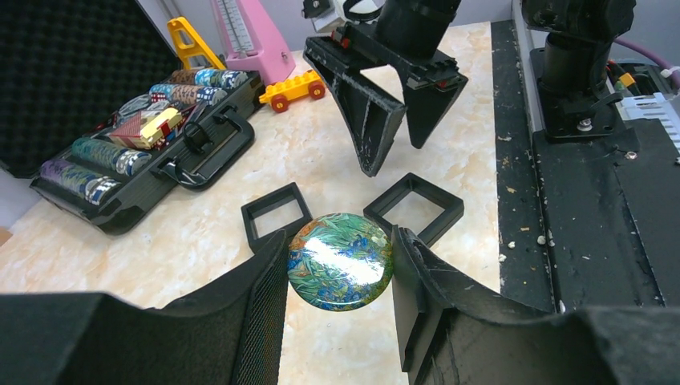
estimated depth of the spot at (162, 153) = 46 cm
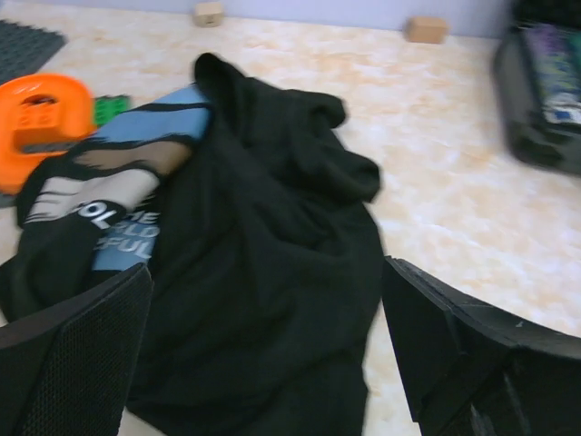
estimated depth of the spot at (270, 169) = 28 cm
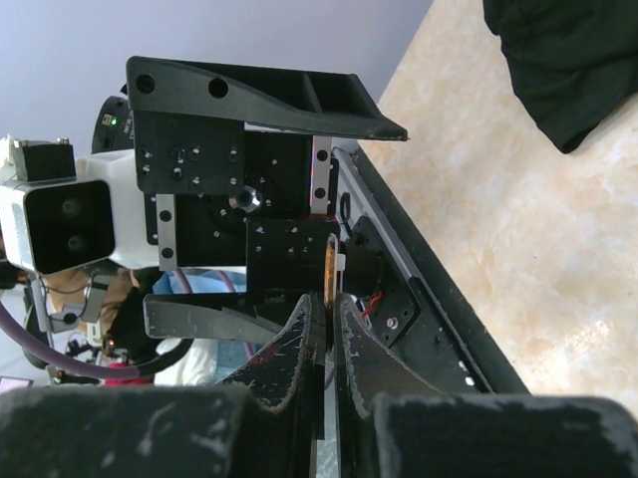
estimated depth of the spot at (268, 457) = 5 cm
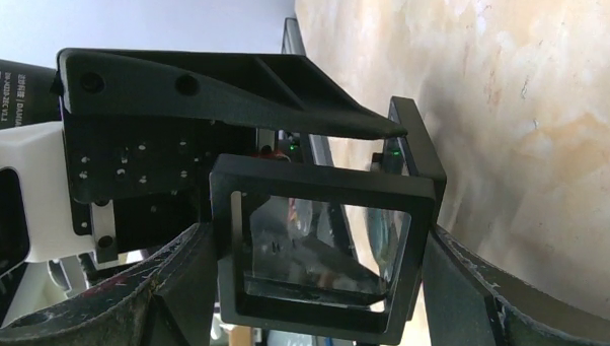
estimated depth of the spot at (541, 192) = 12 cm
